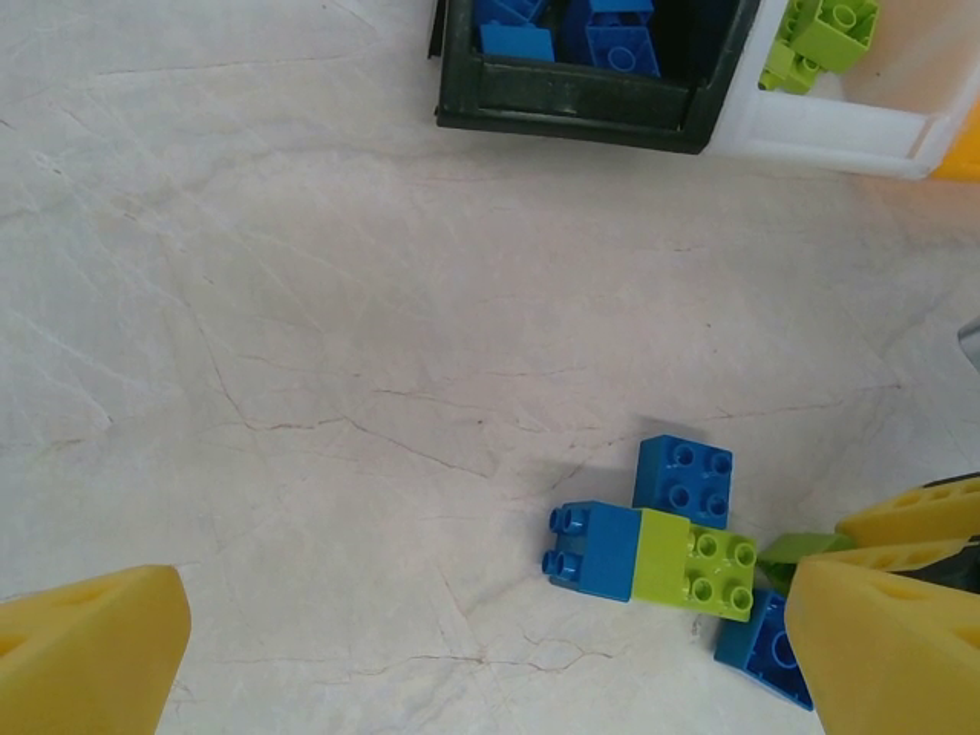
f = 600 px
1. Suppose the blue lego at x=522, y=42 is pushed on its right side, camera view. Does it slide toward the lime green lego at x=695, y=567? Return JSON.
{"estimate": "no"}
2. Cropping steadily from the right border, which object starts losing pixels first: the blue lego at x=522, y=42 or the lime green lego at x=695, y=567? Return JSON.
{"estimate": "the lime green lego"}
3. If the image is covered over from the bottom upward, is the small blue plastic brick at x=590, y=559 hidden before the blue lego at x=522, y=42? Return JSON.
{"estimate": "yes"}
